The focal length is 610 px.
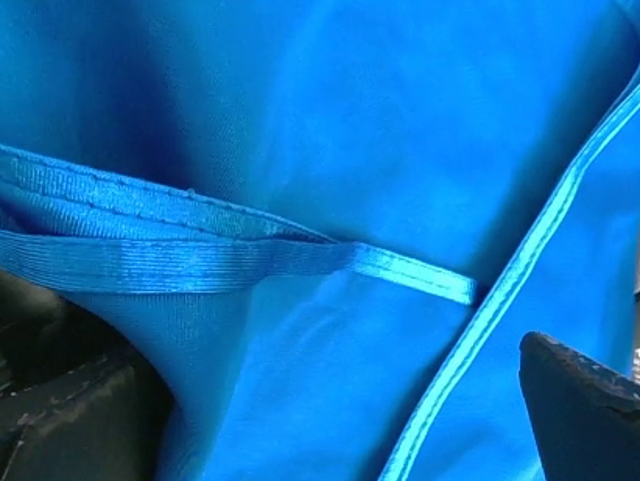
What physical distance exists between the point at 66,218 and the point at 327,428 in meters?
0.098

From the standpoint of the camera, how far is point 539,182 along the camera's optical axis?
0.210 meters

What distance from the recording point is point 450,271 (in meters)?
0.193

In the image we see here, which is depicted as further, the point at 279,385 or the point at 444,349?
the point at 444,349

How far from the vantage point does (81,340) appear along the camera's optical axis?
142 mm

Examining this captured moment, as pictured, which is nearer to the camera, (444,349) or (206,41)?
(206,41)

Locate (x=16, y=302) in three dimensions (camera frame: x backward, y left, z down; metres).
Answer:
(-0.133, 0.065, 0.014)

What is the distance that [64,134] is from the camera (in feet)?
0.436

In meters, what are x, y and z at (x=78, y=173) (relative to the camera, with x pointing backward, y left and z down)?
(-0.113, 0.044, -0.012)

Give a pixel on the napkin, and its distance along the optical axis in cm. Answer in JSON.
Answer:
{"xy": [321, 172], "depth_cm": 16.6}

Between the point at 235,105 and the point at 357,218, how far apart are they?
48 mm

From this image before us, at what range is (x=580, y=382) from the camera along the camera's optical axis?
0.361 ft

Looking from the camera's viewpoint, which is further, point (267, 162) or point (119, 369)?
point (267, 162)

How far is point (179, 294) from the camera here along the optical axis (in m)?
0.125

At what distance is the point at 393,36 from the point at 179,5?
0.206ft

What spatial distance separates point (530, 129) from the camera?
0.679 feet

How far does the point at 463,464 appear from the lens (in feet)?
0.678

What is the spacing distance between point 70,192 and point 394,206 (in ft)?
0.311
